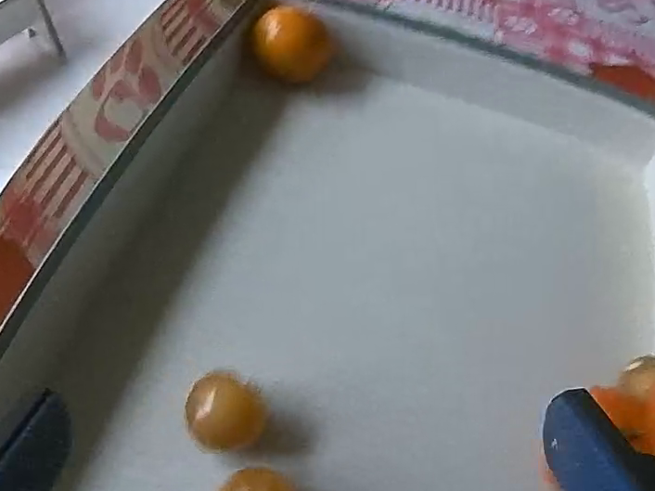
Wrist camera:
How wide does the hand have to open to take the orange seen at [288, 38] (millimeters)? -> My estimate is 37 mm.
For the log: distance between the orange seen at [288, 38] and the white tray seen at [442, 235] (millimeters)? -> Best guess: 107 mm.
